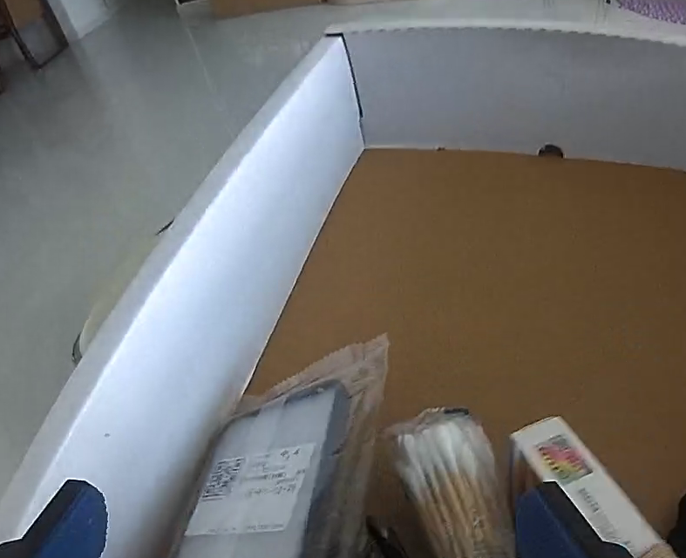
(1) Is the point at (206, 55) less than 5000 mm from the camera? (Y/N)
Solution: Y
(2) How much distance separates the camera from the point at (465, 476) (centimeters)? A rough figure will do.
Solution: Looks like 18 cm.
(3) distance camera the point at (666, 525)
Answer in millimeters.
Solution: Estimated at 173 mm.
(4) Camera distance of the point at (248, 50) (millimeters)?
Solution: Close to 2278 mm.
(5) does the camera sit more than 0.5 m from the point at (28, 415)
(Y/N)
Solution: Y
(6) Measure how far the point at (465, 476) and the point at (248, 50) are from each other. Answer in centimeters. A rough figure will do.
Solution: Close to 243 cm.
